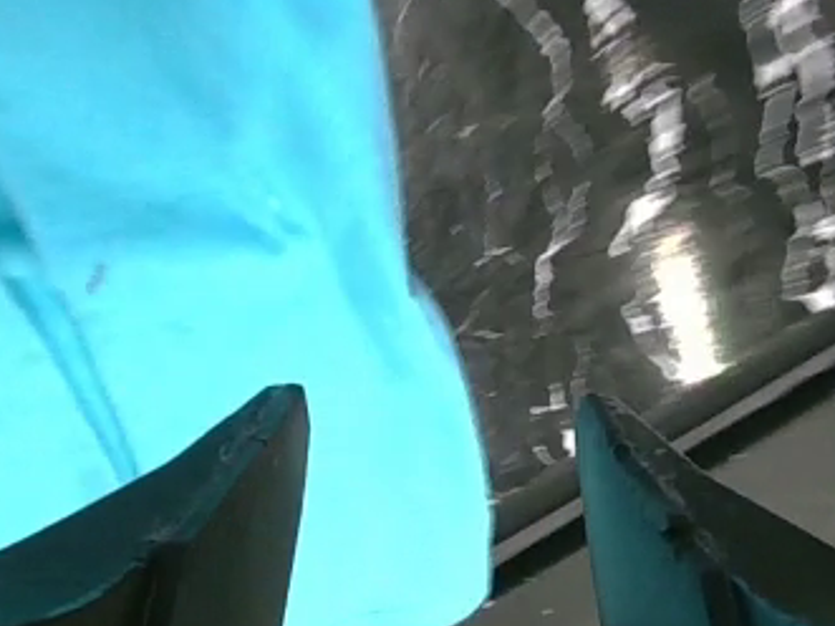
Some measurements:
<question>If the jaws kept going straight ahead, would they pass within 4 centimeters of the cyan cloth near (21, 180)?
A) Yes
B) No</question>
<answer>B</answer>
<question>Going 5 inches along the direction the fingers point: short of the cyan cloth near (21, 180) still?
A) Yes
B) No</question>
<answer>B</answer>
